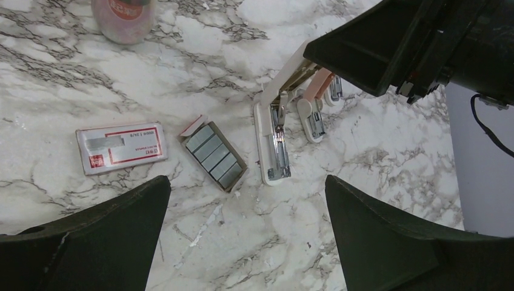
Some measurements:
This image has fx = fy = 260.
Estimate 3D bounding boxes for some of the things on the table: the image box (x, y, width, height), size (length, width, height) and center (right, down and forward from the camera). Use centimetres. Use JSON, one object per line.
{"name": "open box of staples", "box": [179, 115, 69, 78], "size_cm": [8.5, 4.0, 1.9], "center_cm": [-4.3, 0.9, 28.5]}

